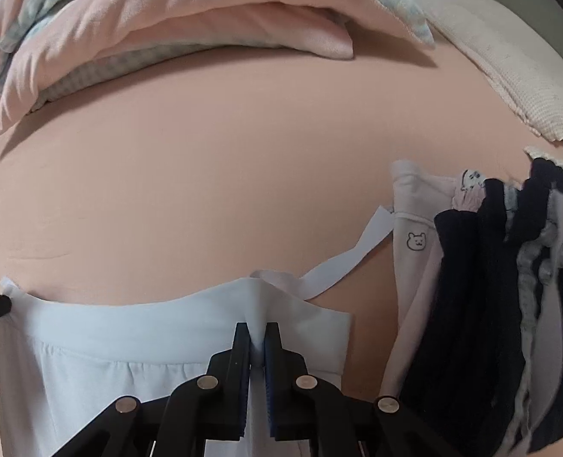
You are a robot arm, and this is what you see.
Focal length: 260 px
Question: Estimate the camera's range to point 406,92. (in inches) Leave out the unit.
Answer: 7.9

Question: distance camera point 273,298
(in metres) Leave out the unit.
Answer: 0.123

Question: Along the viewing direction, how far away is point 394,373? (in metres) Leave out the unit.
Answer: 0.106

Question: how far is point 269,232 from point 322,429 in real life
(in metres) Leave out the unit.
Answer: 0.116

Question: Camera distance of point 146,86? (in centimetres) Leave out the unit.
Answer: 26.7

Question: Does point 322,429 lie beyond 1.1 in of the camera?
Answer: Yes

